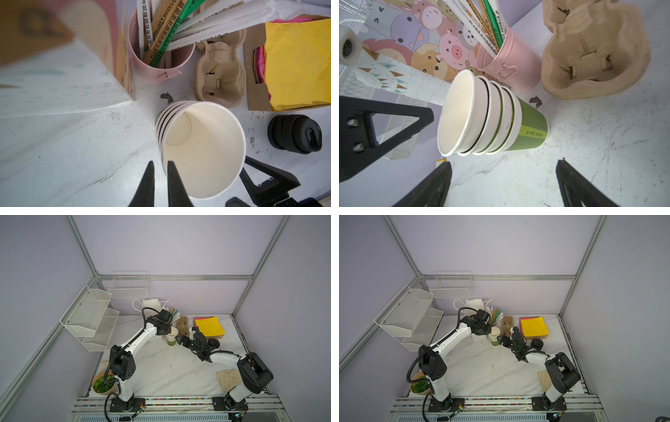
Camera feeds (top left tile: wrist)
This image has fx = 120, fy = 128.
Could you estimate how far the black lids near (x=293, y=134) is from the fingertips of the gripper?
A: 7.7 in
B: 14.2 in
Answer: B
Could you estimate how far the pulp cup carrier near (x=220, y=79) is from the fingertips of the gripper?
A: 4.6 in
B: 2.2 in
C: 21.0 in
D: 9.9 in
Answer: D
